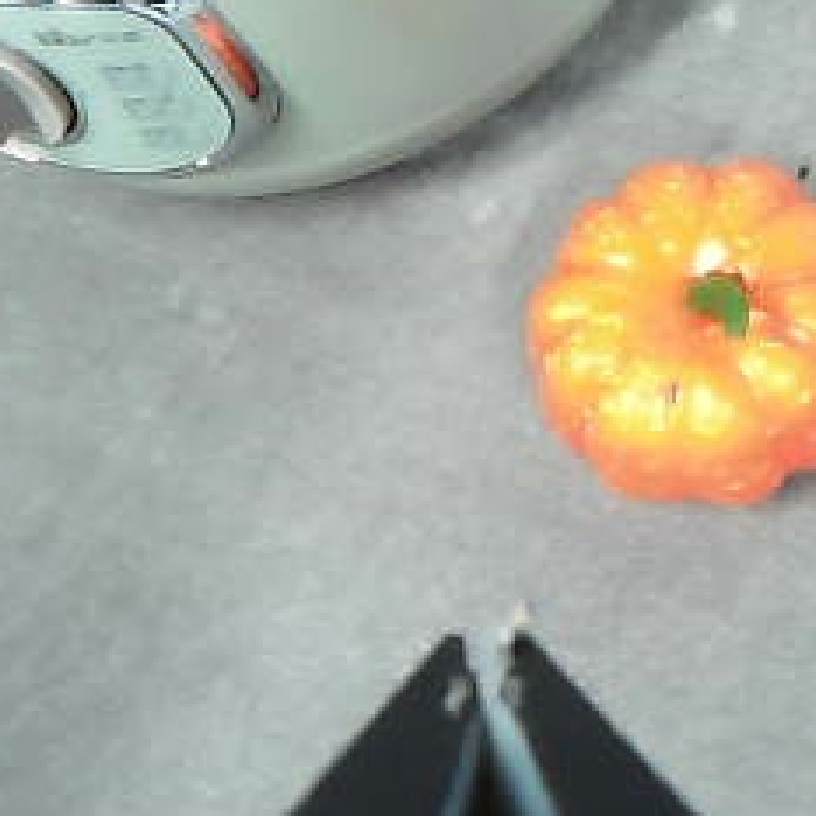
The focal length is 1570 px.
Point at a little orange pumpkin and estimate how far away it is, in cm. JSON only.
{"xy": [705, 313], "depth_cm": 34.9}
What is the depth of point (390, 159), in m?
0.421
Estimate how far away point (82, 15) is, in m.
0.351
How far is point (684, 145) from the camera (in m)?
0.429
